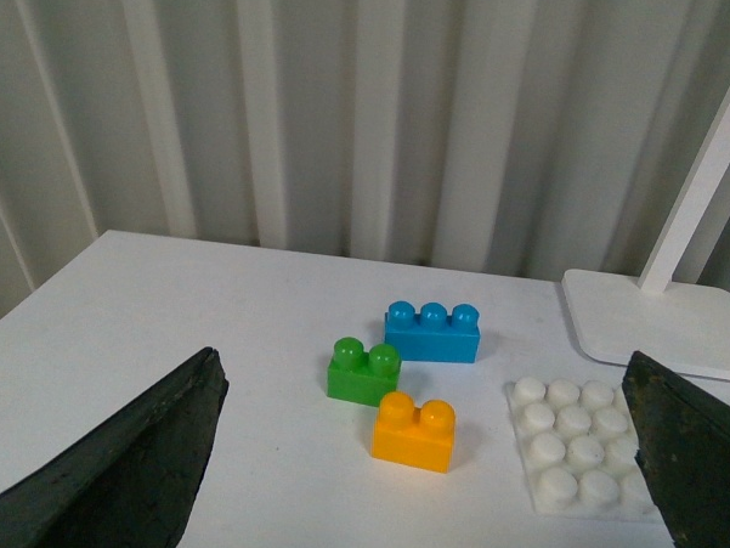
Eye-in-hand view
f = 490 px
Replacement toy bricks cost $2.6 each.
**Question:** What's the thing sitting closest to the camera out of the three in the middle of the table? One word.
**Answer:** Block

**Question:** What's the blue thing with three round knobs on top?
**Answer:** It's a toy building block.

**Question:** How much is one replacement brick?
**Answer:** $2.6 each

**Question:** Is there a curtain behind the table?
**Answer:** Yes, there is.

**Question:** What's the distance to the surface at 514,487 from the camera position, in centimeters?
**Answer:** Its depth is about 39.1 cm.

